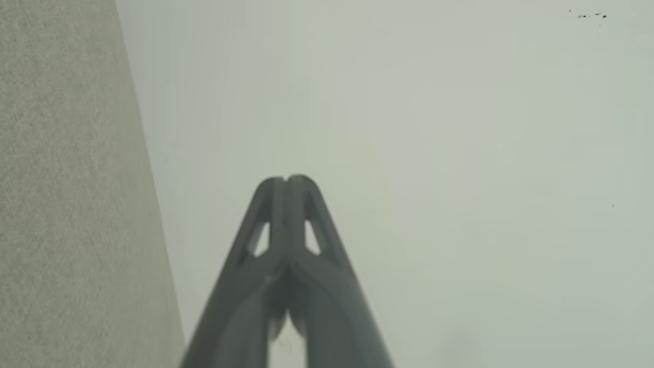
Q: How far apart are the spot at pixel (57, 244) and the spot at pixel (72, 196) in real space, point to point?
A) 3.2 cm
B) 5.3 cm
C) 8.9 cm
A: A) 3.2 cm
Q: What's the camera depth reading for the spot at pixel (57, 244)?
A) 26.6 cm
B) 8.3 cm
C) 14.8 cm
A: A) 26.6 cm
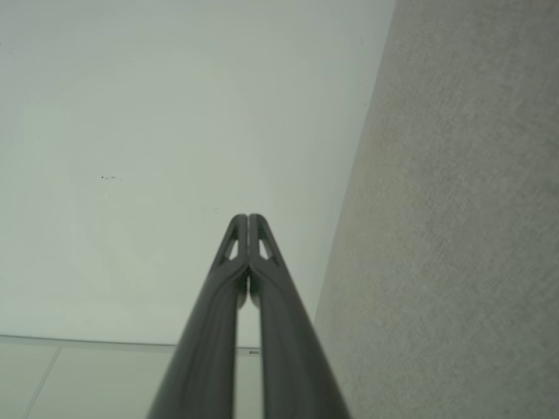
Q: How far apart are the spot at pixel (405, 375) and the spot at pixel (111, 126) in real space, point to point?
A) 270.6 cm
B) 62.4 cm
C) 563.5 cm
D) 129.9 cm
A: B) 62.4 cm
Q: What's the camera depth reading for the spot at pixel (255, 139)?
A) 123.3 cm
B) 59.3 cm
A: B) 59.3 cm
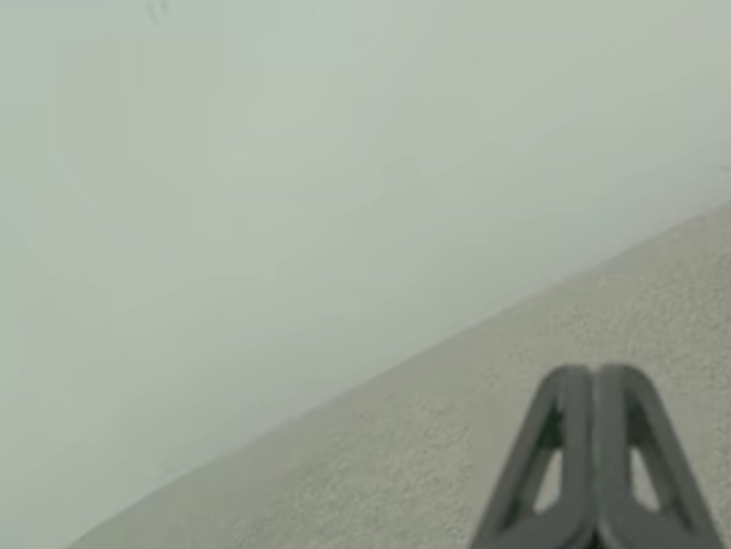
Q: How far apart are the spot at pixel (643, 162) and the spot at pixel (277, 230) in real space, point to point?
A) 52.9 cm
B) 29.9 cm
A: B) 29.9 cm
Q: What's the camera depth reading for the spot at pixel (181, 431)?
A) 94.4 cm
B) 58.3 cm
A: A) 94.4 cm
